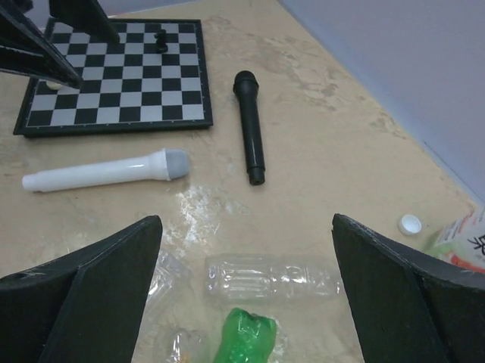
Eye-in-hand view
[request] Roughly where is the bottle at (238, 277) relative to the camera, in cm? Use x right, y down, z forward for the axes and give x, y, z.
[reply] (-1.4, 12.4, 40.0)
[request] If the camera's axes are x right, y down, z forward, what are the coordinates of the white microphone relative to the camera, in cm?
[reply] (-11.8, -3.2, 43.5)
